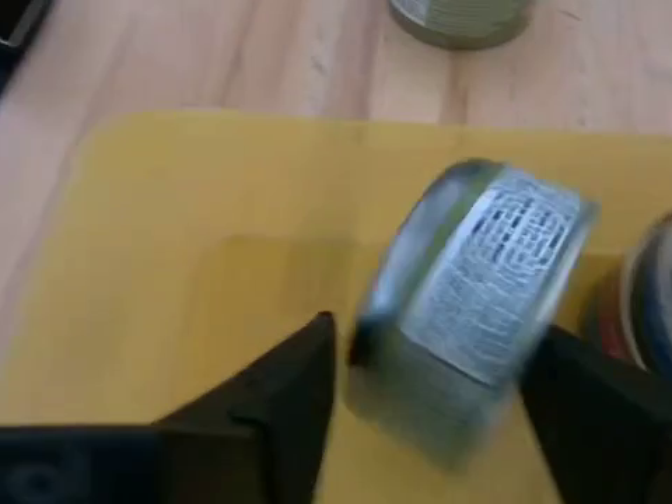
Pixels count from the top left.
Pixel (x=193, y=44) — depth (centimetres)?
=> Somewhere near 24.5 centimetres.
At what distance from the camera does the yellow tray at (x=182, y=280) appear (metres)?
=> Depth: 0.192 metres.
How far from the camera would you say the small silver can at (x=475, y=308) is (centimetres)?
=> I'd estimate 9.1 centimetres.
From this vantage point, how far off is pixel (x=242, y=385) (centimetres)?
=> Its depth is about 7.0 centimetres.
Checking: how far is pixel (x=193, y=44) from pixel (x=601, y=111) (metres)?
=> It's about 0.210 metres.
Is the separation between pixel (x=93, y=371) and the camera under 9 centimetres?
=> no
